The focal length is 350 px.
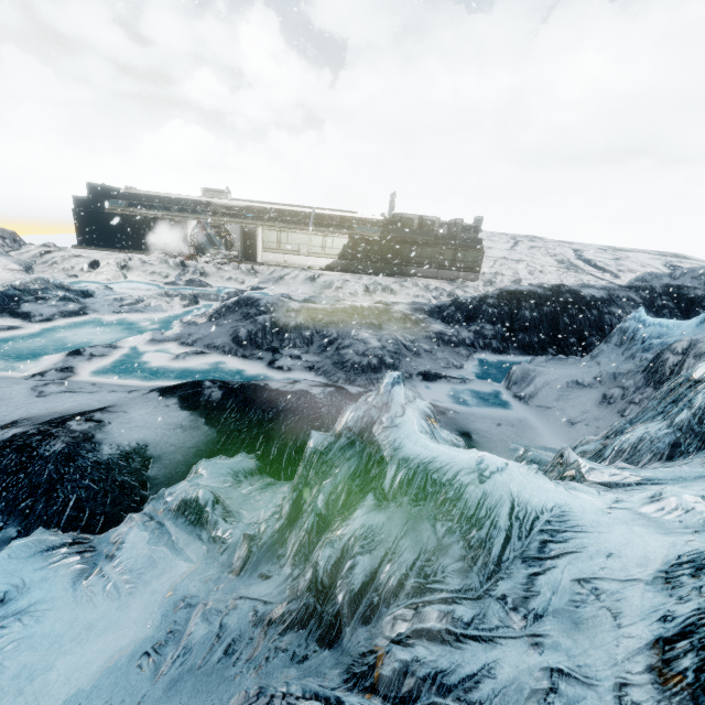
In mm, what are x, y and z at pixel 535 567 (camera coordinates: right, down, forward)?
(934, 1097, 1796)

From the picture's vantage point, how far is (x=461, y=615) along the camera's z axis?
178cm

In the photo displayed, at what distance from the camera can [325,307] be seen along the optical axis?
14.7 metres

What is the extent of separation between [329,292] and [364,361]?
43.1 feet

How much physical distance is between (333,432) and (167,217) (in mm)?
30133

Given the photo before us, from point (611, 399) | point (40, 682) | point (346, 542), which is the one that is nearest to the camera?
point (346, 542)

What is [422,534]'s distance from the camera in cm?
222

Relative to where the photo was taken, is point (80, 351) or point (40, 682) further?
point (80, 351)

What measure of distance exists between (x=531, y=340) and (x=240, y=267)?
19.7 m

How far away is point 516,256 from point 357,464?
4608 cm

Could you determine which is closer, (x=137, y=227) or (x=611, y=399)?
(x=611, y=399)

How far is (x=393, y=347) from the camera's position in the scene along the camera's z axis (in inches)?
517

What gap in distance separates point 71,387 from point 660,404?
37.5ft

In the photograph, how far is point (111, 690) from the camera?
2.68m

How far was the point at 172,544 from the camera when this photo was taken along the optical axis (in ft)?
14.1

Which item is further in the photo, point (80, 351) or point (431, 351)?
point (431, 351)

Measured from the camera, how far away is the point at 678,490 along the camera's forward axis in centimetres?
181

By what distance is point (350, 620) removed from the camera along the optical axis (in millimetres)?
2074

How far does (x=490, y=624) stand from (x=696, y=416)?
9.14 ft

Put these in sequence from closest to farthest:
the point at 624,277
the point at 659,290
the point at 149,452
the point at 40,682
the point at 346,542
the point at 346,542 < the point at 40,682 < the point at 149,452 < the point at 659,290 < the point at 624,277

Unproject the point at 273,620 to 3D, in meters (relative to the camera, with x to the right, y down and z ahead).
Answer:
(-0.55, 1.87, 2.46)

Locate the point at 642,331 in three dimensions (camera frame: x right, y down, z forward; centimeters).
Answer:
(927, -69, 1126)

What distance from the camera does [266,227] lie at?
28.0 metres
